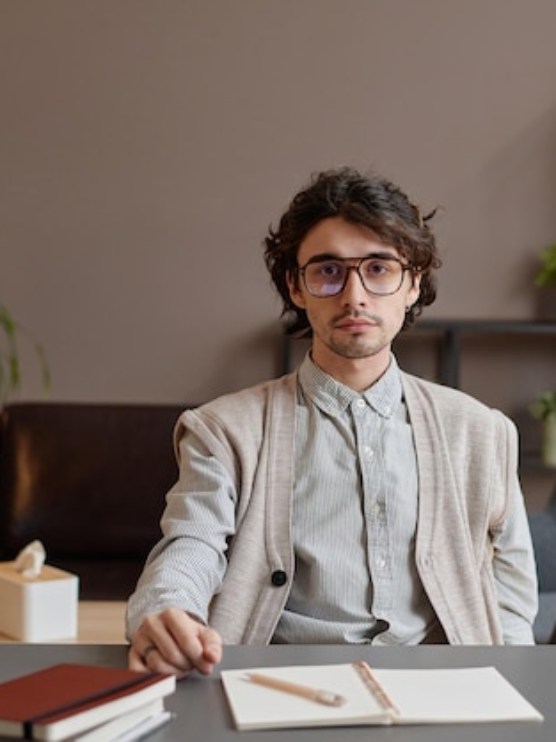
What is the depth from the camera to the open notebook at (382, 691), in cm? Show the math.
Opposite edges: (225, 699), (518, 690)
Real span across the line of sight: about 29.5 cm
Apparent span = sqrt((518 - 225)^2 + (699 - 690)^2) = 293 px
Focal length: about 1430 px
Depth = focal length * real span / apparent span = 1430 * 29.5 / 293 = 144.0 cm
